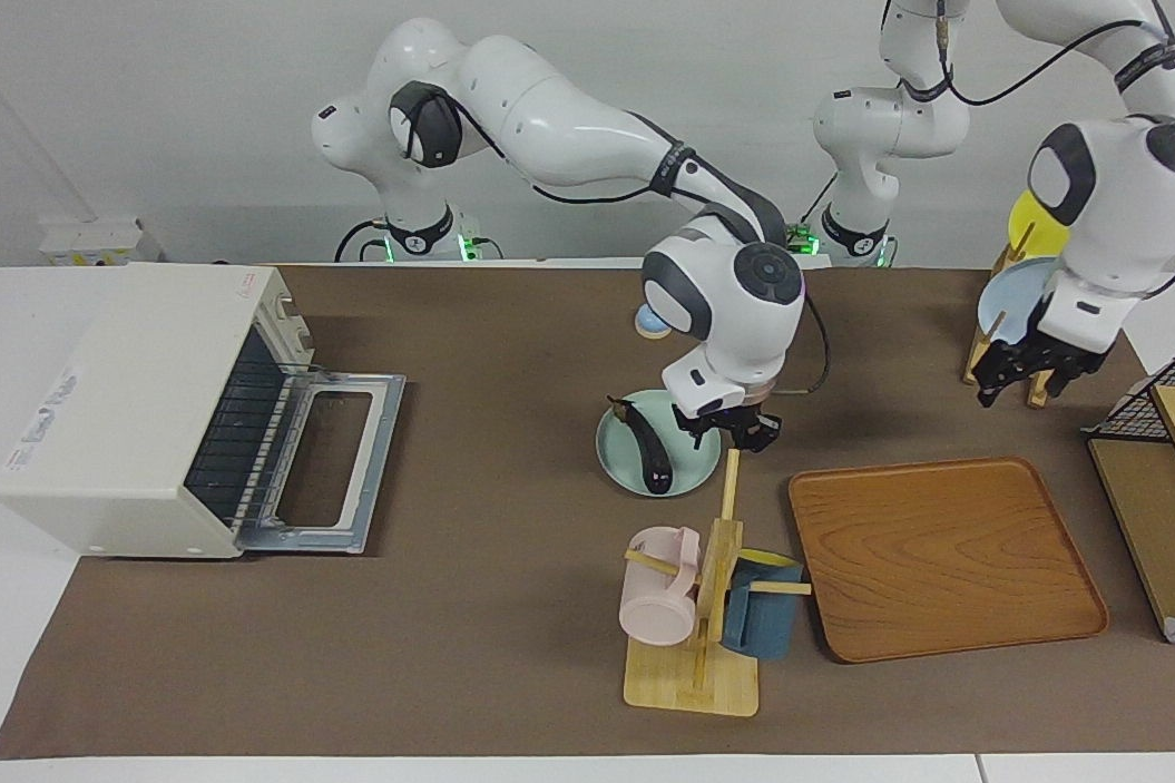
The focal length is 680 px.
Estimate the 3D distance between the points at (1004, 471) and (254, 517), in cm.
105.1
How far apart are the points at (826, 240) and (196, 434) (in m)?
1.099
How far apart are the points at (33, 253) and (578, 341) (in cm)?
175.4
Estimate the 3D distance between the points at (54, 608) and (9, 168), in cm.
142.9
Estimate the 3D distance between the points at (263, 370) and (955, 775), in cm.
107.0
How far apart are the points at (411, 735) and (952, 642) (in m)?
0.666
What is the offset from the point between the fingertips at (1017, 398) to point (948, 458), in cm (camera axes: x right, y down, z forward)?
-0.8, 8.9, 16.9
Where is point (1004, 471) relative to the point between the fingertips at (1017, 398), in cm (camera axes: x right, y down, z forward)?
6.9, 10.7, 15.9
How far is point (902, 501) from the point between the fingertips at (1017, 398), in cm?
21.3
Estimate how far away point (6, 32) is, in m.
1.446
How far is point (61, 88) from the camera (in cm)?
155.1
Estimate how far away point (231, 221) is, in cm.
186.4
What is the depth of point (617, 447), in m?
1.023
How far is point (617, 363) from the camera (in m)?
1.118
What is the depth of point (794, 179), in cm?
184.3
